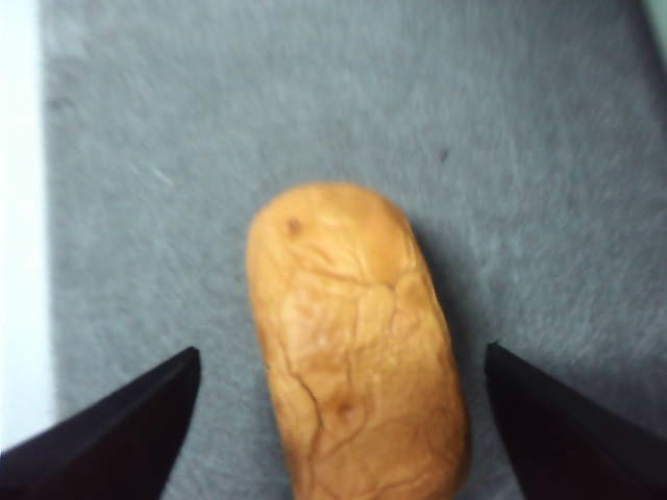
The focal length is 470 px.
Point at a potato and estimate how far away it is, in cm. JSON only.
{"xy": [354, 344], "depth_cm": 10.6}
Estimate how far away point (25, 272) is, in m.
0.162
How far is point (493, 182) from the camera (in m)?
0.158
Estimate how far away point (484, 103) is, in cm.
16.4
